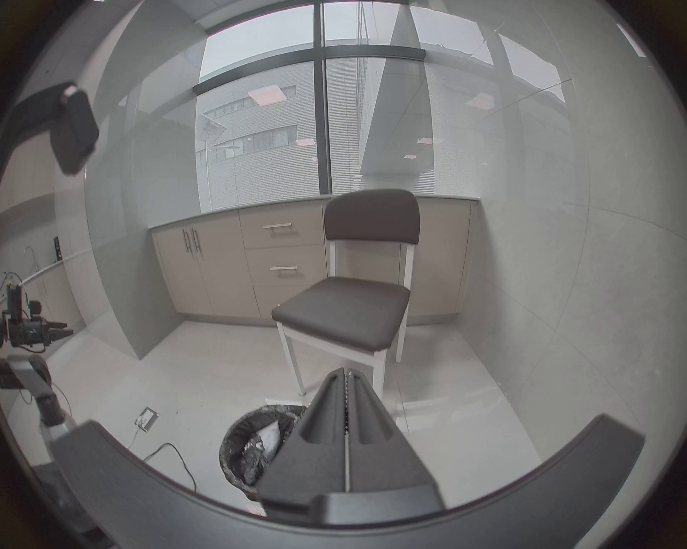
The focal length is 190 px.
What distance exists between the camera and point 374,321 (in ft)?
1.54

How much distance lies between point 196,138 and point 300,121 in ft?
3.27

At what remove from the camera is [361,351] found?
1.458ft

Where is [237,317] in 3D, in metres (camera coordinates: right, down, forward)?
(-0.760, 0.305, 1.186)

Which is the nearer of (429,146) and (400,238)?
(400,238)

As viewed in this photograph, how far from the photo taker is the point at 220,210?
855 mm

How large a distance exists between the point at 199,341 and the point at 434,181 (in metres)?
2.06

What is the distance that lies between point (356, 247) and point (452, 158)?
0.86 metres

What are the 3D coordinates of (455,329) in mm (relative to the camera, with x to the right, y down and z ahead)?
(713, 350, 1049)

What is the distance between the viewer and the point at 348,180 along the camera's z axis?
124.8 centimetres

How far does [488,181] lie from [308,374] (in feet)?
4.16

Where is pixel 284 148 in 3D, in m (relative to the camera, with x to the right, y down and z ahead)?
(-0.456, -0.961, 1.202)

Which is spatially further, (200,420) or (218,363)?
(218,363)

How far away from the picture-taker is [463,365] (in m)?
0.78

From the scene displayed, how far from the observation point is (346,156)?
118.3 centimetres

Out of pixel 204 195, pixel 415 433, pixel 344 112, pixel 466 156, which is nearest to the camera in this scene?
pixel 415 433

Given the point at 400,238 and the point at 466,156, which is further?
the point at 466,156

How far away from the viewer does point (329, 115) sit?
1.07 metres

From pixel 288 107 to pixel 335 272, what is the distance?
1.30m

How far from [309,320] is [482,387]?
0.84 metres

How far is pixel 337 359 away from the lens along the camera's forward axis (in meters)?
0.92

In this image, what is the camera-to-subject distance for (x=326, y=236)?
79.2 cm

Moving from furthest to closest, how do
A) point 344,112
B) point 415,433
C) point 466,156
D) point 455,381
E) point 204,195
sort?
point 204,195 > point 344,112 > point 466,156 > point 455,381 > point 415,433
